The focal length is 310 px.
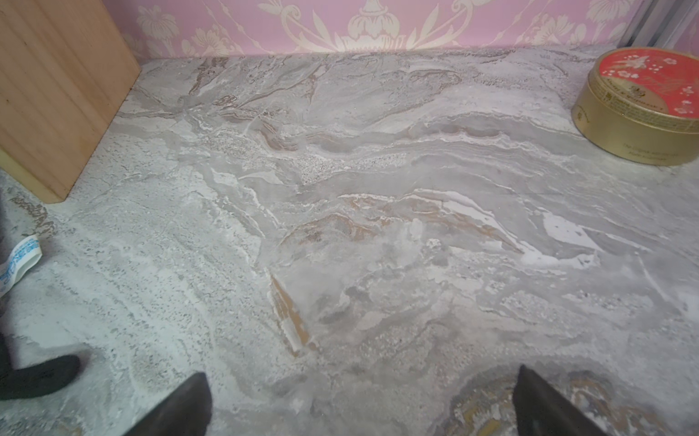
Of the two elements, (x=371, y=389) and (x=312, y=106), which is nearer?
(x=371, y=389)

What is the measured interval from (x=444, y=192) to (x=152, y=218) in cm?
23.1

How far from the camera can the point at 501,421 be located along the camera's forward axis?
0.149 m

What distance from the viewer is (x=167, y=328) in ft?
0.621

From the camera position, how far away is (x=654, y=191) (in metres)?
0.229

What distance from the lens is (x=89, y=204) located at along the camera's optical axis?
0.258 meters

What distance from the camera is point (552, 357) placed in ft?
0.537

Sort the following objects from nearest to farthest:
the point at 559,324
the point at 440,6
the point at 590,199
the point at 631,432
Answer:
the point at 631,432 < the point at 559,324 < the point at 590,199 < the point at 440,6

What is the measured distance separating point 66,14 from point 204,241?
24.7 cm

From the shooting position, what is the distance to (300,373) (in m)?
0.169

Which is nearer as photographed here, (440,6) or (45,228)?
(45,228)

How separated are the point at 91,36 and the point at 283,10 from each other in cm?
20.1

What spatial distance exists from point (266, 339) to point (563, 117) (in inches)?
12.45

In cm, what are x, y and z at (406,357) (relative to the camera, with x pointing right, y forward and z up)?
(3.2, 17.0, -7.2)

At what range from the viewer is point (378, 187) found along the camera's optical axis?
0.821 feet

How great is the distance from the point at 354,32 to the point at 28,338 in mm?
405

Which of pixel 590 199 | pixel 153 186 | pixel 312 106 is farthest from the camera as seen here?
pixel 312 106

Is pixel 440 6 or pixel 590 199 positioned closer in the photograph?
pixel 590 199

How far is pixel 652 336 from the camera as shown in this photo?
0.167 m

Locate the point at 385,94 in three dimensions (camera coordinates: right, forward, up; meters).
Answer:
(0.040, 0.335, 0.127)

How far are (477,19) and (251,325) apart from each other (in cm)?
41.5

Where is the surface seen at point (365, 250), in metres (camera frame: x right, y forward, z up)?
(0.012, 0.214, -0.021)

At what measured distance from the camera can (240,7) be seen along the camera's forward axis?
37.6 cm
